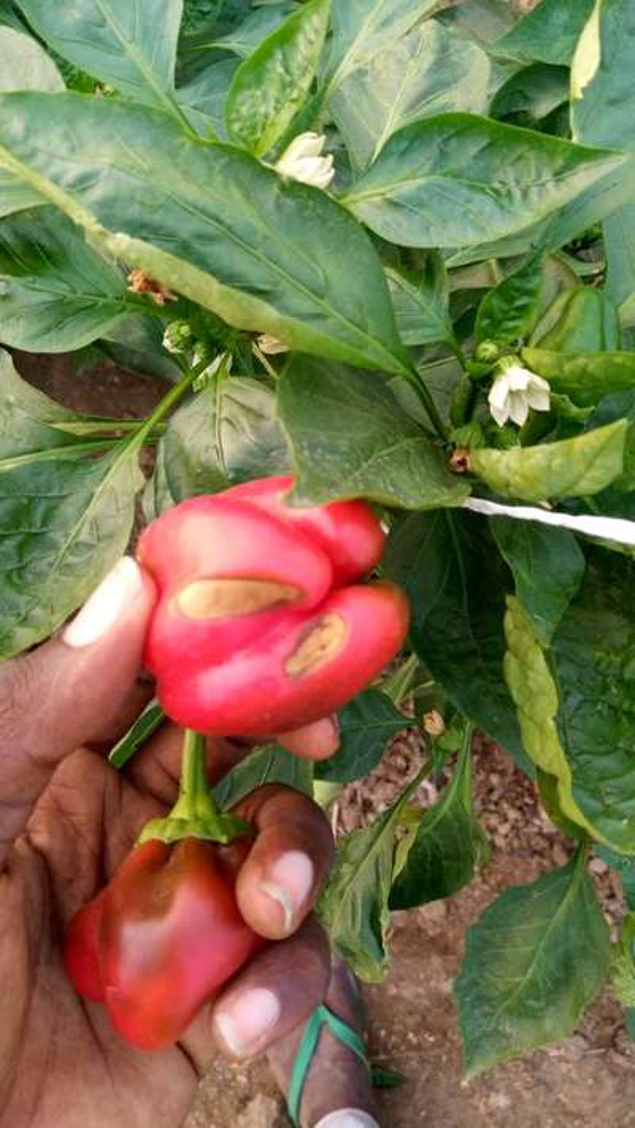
- What depth would a depth sensor at the camera report for the brown sunken lesion on pepper at (234, 597)? I need it in metres. Leave out the unit.
= 0.475
- please estimate depth for the red bell pepper at (265, 611)
I need it in metres. Leave out the unit.
= 0.478
- how far is the green pepper stem at (196, 803) from the brown sunken lesion on pepper at (234, 597) in real life
I need it in metres. Leave out the unit.
= 0.116
